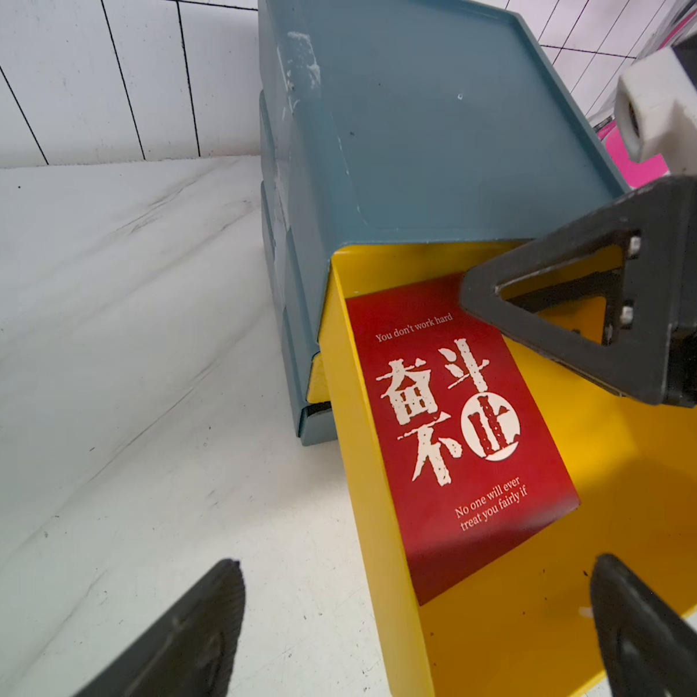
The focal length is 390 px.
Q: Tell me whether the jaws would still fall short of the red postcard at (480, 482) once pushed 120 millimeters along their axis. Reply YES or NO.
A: NO.
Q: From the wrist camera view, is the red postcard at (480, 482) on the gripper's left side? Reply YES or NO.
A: NO.
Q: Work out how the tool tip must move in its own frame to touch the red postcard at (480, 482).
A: Right 37 millimeters, down 53 millimeters, forward 81 millimeters.
